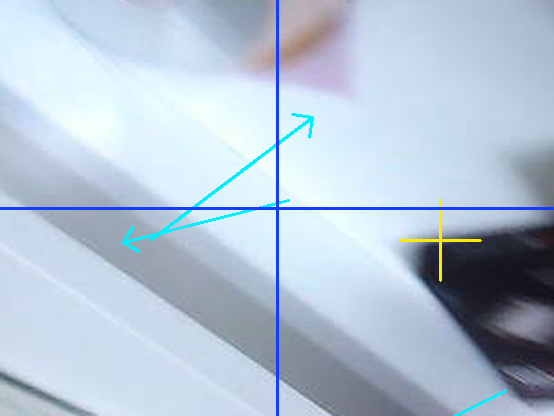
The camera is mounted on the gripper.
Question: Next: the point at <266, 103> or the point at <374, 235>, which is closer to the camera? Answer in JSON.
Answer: {"result": "point at <266, 103>"}

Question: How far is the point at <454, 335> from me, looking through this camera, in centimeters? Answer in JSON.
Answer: {"result_cm": 52.3}

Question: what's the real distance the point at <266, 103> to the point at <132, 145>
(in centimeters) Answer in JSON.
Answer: {"result_cm": 7.0}

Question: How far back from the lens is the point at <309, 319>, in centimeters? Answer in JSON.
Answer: {"result_cm": 45.1}

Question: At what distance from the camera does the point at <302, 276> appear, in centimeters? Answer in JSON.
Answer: {"result_cm": 45.7}

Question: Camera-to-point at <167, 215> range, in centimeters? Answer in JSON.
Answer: {"result_cm": 40.9}

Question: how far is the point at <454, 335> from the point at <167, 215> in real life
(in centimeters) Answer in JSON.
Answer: {"result_cm": 20.8}

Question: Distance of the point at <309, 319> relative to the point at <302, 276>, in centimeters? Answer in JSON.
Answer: {"result_cm": 2.3}

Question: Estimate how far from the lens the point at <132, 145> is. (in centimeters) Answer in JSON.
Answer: {"result_cm": 40.6}

